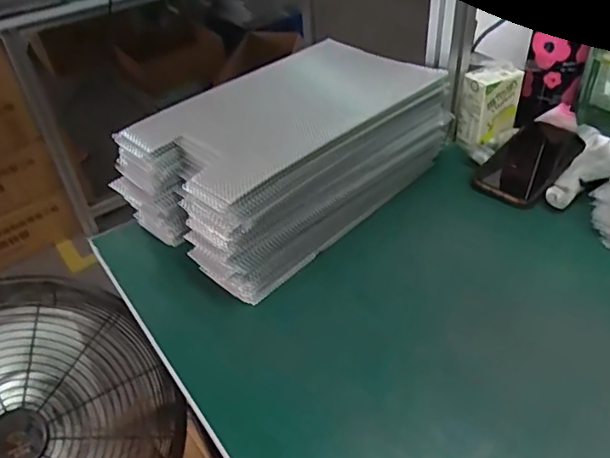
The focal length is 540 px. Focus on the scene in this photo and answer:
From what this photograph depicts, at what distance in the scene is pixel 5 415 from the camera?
0.747m

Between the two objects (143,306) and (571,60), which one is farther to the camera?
(571,60)

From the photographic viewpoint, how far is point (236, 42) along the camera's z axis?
2.681 metres

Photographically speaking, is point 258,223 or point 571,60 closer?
point 258,223

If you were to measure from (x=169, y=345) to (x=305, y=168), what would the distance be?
22.5 centimetres

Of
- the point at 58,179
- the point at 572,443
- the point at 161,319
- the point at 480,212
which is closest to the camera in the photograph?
the point at 572,443

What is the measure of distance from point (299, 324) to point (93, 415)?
43.5cm

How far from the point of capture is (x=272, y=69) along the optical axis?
0.733m

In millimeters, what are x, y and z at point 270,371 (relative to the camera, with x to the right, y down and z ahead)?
(-33, 133, 506)

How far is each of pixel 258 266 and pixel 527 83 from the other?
0.467 metres

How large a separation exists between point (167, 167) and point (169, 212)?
0.055 metres

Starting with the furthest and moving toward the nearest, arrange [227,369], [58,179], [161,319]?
[58,179] > [161,319] > [227,369]

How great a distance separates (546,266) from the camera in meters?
0.586

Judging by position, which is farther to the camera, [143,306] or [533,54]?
[533,54]

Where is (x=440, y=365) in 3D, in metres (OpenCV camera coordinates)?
(0.128, 0.130, 0.516)

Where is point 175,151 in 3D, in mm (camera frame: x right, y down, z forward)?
(-142, -85, 594)

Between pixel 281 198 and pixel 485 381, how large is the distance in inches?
10.21

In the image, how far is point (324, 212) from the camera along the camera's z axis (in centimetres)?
59.3

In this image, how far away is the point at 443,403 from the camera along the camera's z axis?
48.6cm

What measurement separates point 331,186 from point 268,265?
11.0 centimetres

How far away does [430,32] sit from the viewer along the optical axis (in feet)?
2.220

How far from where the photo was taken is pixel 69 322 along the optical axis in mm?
836

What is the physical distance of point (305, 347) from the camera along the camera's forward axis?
0.522 meters
